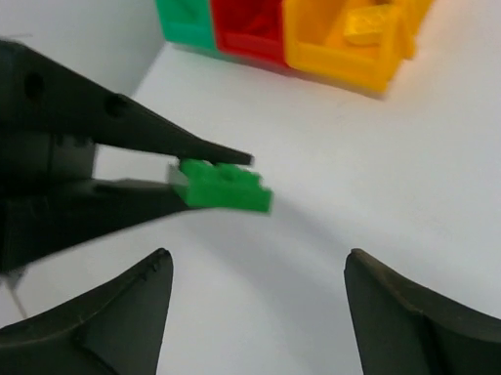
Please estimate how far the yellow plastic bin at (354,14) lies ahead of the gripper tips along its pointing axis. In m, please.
0.336
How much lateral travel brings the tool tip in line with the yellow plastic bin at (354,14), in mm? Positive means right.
+103
